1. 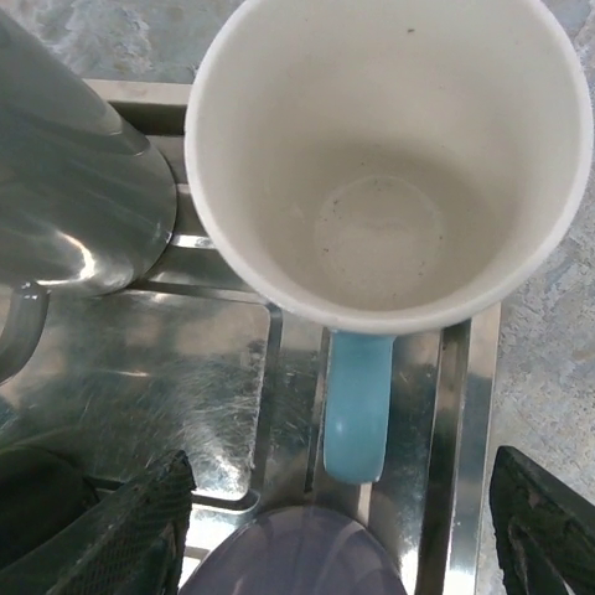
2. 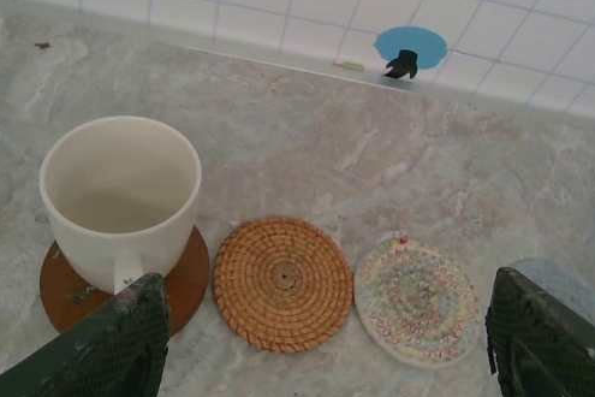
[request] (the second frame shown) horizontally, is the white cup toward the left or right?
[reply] left
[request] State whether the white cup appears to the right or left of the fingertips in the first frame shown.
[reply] right
